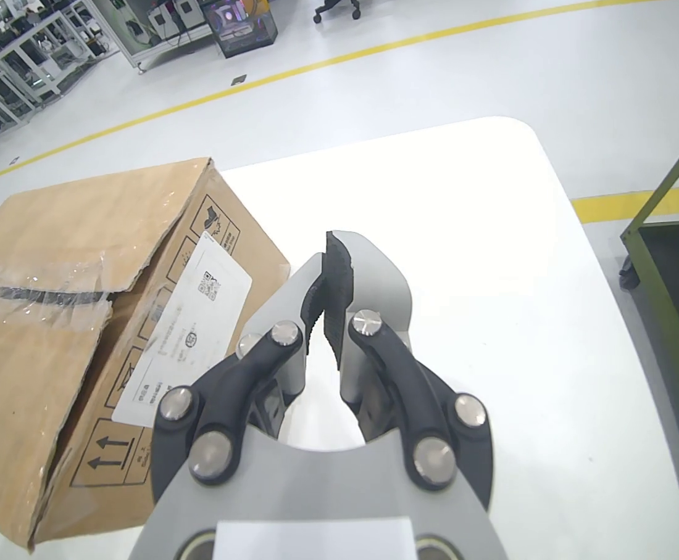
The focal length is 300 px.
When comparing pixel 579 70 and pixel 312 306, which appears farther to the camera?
pixel 579 70

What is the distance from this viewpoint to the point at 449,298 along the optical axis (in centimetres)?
28.5

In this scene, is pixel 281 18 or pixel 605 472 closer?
pixel 605 472

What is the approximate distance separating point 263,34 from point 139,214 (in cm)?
280.2

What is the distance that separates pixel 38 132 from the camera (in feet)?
9.226

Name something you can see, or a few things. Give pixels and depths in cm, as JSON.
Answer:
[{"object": "white label", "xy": [174, 337], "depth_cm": 19.8}]

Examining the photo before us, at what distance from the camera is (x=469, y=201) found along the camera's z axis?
32.9cm

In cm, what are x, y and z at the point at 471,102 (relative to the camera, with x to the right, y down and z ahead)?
(60.6, -81.7, 129.4)

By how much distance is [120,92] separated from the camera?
2.636 meters

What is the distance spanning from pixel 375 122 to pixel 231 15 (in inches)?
71.61

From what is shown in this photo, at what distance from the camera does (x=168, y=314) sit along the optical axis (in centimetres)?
19.2

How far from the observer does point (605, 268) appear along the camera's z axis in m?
0.829

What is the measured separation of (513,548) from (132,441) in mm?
254

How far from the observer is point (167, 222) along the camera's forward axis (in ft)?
0.626

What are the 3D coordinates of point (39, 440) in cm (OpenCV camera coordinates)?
(-15.1, 8.2, 13.9)

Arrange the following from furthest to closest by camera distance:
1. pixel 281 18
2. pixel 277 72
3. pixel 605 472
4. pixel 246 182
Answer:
1. pixel 281 18
2. pixel 277 72
3. pixel 246 182
4. pixel 605 472

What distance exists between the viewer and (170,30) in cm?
243.9

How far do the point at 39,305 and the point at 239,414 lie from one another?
21.5cm
